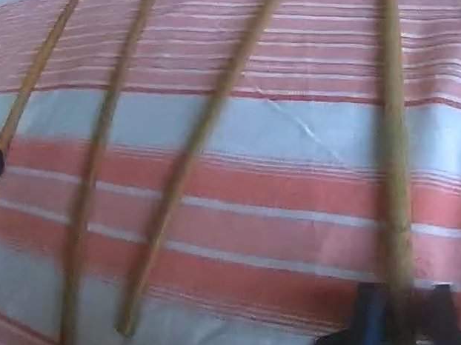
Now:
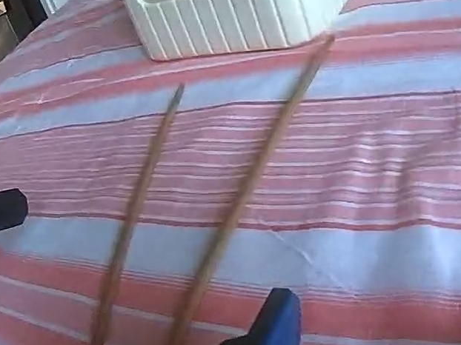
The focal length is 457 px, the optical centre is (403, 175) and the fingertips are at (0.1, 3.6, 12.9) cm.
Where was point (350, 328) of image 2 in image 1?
[351, 206]
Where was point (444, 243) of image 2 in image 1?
[451, 125]
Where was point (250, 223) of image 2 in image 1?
[245, 92]
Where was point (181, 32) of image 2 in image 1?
out of view
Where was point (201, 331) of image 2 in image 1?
[192, 206]
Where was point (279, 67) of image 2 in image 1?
out of view
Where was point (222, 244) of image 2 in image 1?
[216, 114]
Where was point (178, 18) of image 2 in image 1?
out of view
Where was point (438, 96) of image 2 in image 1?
out of view
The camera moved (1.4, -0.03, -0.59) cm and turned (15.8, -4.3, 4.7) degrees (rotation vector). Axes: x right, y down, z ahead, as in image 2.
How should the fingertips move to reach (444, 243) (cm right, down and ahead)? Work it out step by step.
In image 1: (451, 125)
Lens distortion: small
Without the rotation = (451, 125) rotated by (-15.8, 4.3, -4.7) degrees = (488, 247)
Disparity in x = 488 - 444 = 44 px
Pixels from centre = 488 - 403 = 85 px
Depth = (focal length × move right - pixels from centre × move ahead) / disparity = (457 × 1.4 - 85 × (-0.59)) / 44 = (639.8 - (-50.15)) / 44 = 689.95 / 44 = 15.7 cm
Right of the camera = (x - centre x) × depth / focal length = (444 - 403) × 15.7 / 457 = 1.4 cm
Down from the camera = (y - centre y) × depth / focal length = (243 - 175) × 15.7 / 457 = 2.3 cm
Offset = (right, down, depth) - fingertips = (1.4, 2.3, 15.7) - (0.1, 3.6, 12.9) = (1.3, -1.3, 2.8) cm
Between the fingers? no
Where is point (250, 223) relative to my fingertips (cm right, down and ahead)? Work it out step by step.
In image 1: (245, 92)
Lens distortion: noticeable, but triangulation still works here
Without the rotation = (245, 92) rotated by (-15.8, 4.3, -4.7) degrees = (283, 231)
Disparity in x = 283 - 250 = 33 px
Pixels from centre = 283 - 403 = -120 px
Depth = (focal length × move right - pixels from centre × move ahead) / disparity = (457 × 1.4 - (-120) × (-0.59)) / 33 = (639.8 - 70.8) / 33 = 569 / 33 = 17.2 cm
Right of the camera ≈ -6.0 cm
Down from the camera ≈ 1.9 cm
Offset = (right, down, depth) - fingertips = (-6.0, 1.9, 17.2) - (0.1, 3.6, 12.9) = (-6.1, -1.7, 4.3) cm
Between the fingers? no
